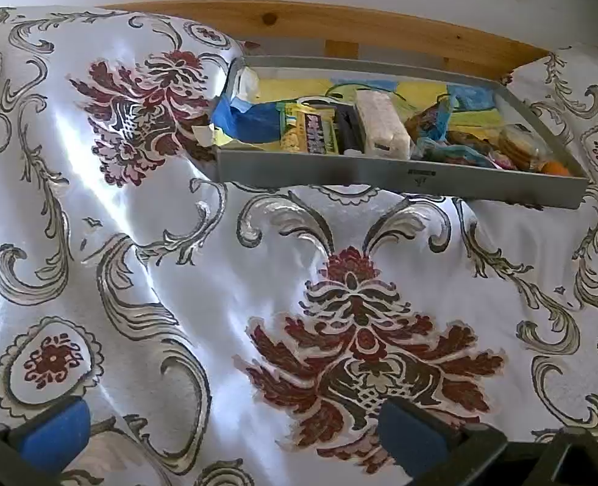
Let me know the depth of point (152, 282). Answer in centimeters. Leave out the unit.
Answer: 27.6
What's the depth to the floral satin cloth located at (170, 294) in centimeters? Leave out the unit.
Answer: 27.3
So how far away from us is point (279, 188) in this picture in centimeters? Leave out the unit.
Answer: 35.9
